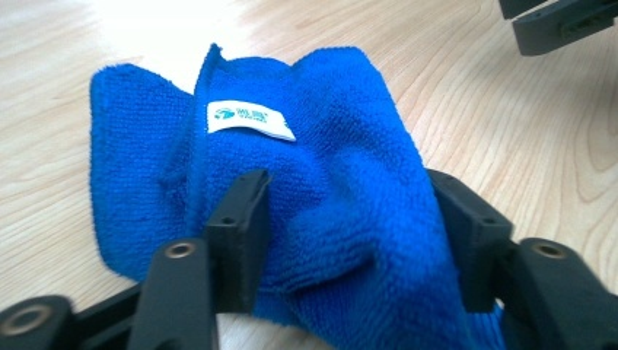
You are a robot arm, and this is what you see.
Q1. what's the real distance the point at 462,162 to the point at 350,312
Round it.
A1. About 0.13 m

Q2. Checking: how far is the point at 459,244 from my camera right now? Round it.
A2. About 0.08 m

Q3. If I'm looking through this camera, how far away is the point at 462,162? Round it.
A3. About 0.18 m

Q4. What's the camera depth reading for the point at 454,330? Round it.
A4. About 0.07 m

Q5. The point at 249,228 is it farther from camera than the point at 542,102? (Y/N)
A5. N

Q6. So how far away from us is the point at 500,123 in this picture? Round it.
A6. About 0.20 m

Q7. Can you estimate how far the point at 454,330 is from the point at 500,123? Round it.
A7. About 0.18 m

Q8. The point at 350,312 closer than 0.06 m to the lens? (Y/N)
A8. N

